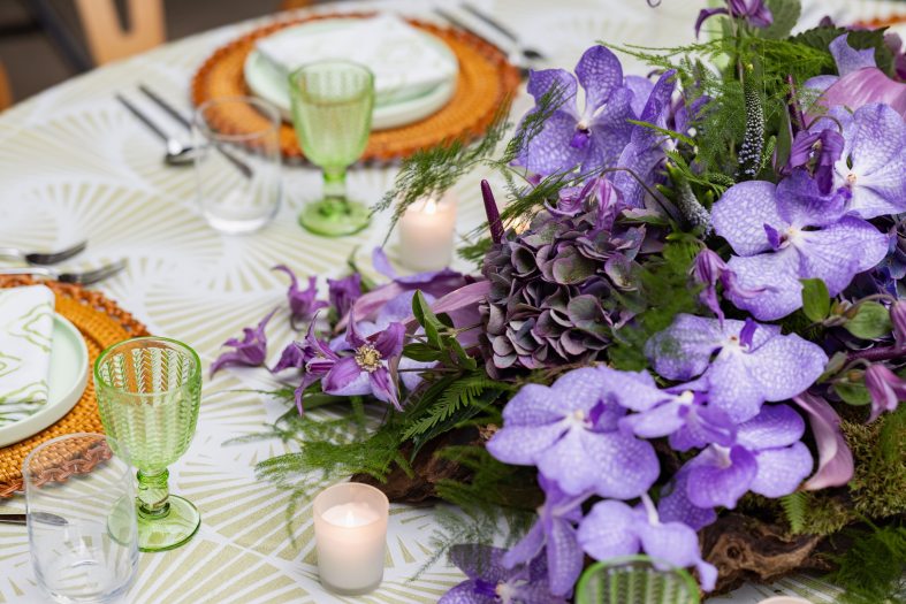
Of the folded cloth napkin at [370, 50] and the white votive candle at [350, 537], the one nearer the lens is the white votive candle.
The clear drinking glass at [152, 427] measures 0.06 metres across.
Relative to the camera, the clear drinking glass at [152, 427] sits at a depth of 1.21 metres.
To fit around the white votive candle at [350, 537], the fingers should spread 0.05 metres.
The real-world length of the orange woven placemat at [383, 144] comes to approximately 0.32 metres.
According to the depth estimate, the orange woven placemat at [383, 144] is 1.65 metres from the camera.
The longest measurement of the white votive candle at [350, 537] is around 0.08 metres.
